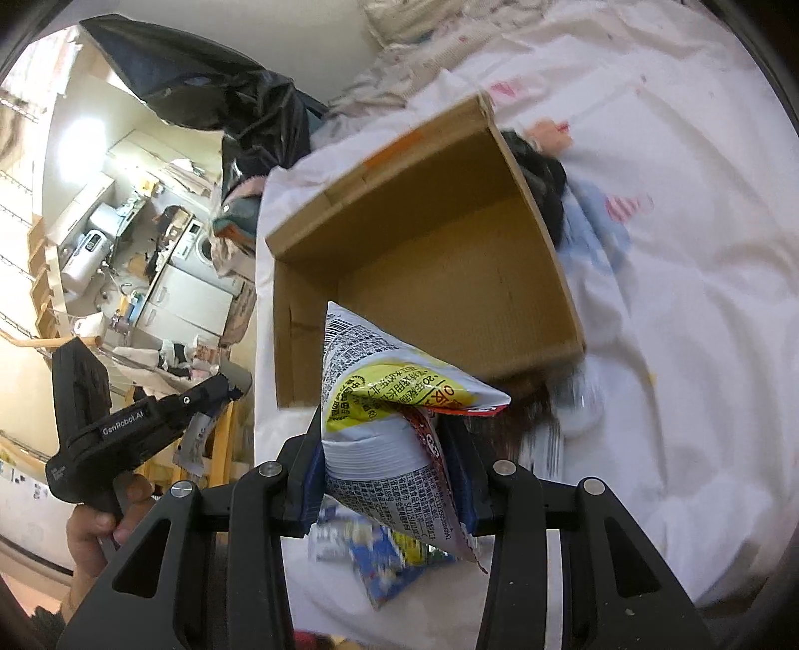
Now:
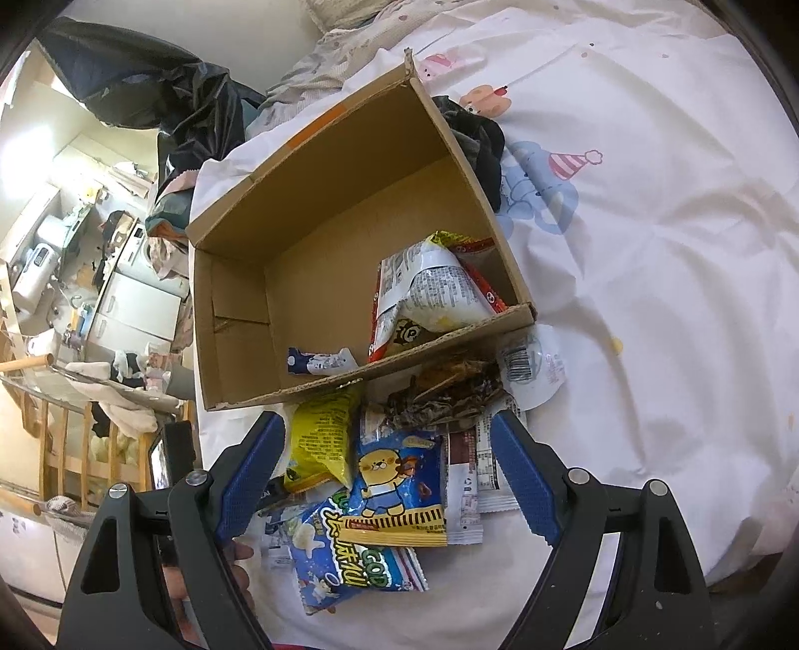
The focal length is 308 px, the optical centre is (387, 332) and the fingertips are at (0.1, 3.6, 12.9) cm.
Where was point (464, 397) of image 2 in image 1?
[516, 417]
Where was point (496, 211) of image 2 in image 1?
[557, 249]
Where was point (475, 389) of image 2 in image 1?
[527, 410]
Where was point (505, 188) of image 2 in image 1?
[566, 226]
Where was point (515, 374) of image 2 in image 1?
[561, 401]
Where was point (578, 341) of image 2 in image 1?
[619, 373]
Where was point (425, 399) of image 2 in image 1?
[482, 416]
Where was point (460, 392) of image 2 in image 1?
[513, 411]
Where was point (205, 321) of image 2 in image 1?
[283, 326]
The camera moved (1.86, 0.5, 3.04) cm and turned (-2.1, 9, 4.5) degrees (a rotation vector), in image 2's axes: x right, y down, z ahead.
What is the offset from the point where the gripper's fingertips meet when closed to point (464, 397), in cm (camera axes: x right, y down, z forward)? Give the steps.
Match in image 1: (516, 417)
Lens distortion: small
With the camera's turn undone = (516, 417) rotated by (2.1, -9, -4.5) degrees = (467, 393)
Shift in y = 393 − 397 = -4 px, too small to triangulate
Depth by eye ≈ 19.1 cm
Right of the camera ≈ 5.0 cm
Down from the camera ≈ 4.2 cm
From the fingertips = (right, down, depth) − fingertips = (5.0, 4.2, 19.1) − (0.1, 3.6, 12.9) = (4.9, 0.6, 6.2) cm
If I closed now, would that point be between the fingertips? no
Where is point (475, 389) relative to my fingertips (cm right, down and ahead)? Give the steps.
Match in image 1: (527, 410)
Lens distortion: too large to triangulate
Depth by eye ≈ 18.8 cm
Right of the camera ≈ 5.6 cm
Down from the camera ≈ 3.6 cm
From the fingertips = (right, down, depth) − fingertips = (5.6, 3.6, 18.8) − (0.1, 3.6, 12.9) = (5.5, 0.0, 5.9) cm
If I closed now, would that point be between the fingertips? no
